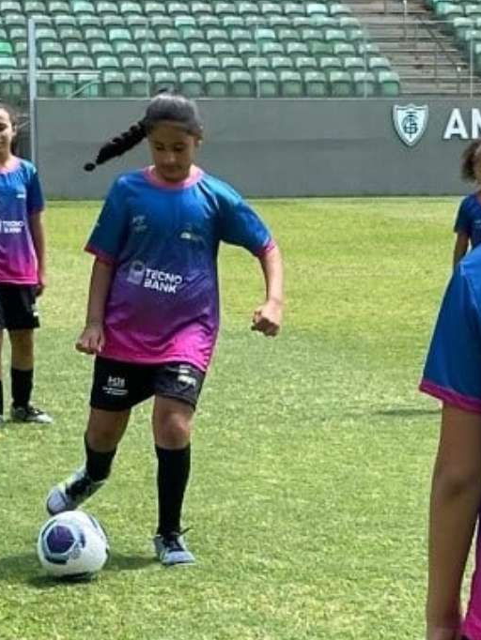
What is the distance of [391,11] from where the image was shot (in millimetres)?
34238

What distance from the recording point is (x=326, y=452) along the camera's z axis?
9.60m

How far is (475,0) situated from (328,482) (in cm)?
2647

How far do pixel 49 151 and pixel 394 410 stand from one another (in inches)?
764

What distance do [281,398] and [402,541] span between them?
4.03m

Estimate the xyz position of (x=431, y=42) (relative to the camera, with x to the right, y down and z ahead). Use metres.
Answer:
(3.44, -4.97, 33.06)

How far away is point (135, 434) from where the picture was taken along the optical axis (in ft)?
34.3

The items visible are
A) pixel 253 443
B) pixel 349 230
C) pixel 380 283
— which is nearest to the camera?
pixel 253 443

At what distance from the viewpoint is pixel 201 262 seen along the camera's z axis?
291 inches

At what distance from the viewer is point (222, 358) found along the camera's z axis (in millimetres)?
13431

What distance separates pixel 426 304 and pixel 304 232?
7.42 metres

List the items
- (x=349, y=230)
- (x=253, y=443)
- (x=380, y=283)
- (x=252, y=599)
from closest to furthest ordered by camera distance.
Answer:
1. (x=252, y=599)
2. (x=253, y=443)
3. (x=380, y=283)
4. (x=349, y=230)

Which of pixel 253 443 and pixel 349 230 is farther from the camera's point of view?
pixel 349 230

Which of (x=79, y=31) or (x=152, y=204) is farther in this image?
(x=79, y=31)

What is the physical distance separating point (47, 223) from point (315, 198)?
7.16 m

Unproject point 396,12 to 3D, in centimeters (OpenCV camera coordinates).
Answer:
(290, -567, 3411)

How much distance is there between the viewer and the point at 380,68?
31840mm

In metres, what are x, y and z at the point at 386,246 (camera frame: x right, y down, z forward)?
(1.75, -0.88, 21.82)

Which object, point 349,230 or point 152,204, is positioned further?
point 349,230

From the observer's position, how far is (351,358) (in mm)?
13234

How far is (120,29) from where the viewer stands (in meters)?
31.8

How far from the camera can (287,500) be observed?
8.45m

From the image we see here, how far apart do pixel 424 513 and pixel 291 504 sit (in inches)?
24.4
